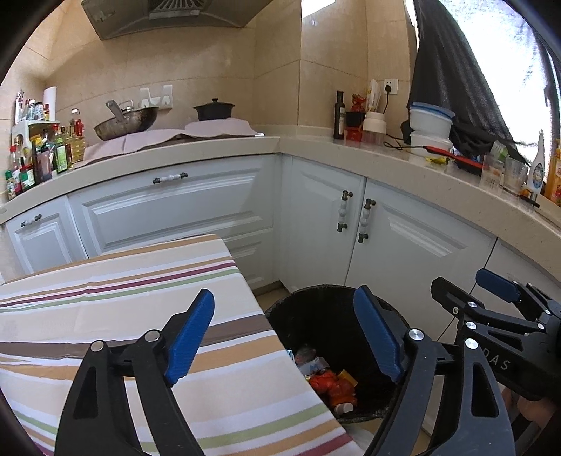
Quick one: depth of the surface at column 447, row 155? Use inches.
20.9

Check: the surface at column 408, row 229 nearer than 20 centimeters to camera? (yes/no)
no

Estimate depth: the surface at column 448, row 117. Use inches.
20.1

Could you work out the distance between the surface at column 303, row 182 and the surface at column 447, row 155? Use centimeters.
52.7

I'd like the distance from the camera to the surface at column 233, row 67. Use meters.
0.967

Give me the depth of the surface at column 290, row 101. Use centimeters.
83.1

